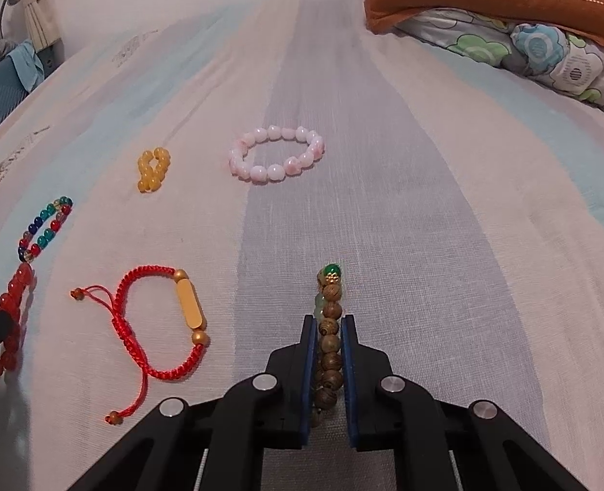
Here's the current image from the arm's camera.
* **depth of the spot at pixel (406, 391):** 2.7 in
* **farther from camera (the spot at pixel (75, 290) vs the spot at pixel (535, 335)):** the spot at pixel (75, 290)
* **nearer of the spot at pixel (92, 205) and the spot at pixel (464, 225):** the spot at pixel (464, 225)
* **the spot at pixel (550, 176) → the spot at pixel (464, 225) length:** 5.5 in
